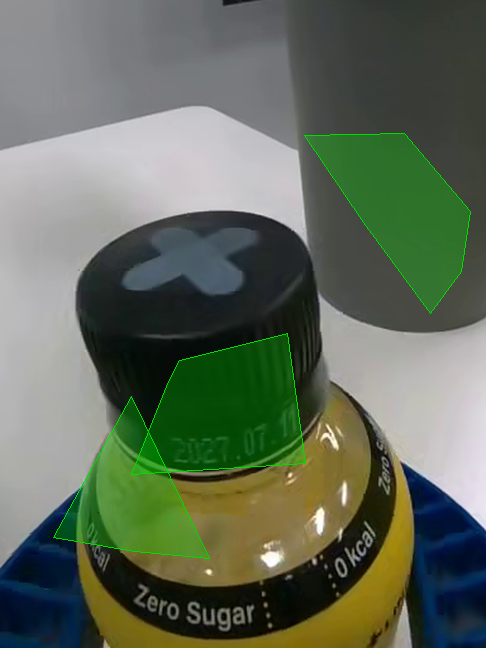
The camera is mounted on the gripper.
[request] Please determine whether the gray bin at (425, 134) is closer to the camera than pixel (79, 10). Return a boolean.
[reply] True
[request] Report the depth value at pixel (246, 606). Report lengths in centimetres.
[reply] 8.5 centimetres
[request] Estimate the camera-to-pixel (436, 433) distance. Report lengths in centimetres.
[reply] 28.8 centimetres
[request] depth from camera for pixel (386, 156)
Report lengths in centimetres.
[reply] 27.4 centimetres
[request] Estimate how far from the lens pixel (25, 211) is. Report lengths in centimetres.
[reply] 55.5 centimetres
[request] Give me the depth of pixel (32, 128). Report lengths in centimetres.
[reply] 146.2 centimetres
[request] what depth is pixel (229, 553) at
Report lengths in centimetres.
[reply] 8.7 centimetres
